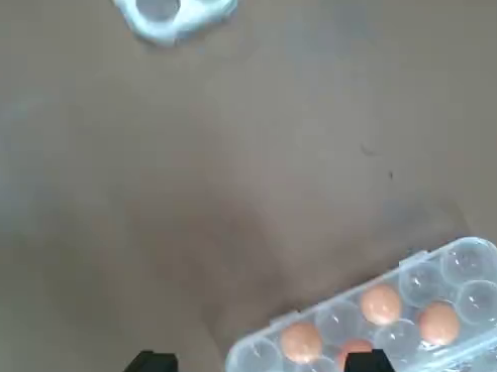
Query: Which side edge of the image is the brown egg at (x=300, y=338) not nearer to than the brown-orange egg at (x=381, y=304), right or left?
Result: right
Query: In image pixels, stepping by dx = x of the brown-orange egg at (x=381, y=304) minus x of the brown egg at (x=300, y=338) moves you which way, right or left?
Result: right
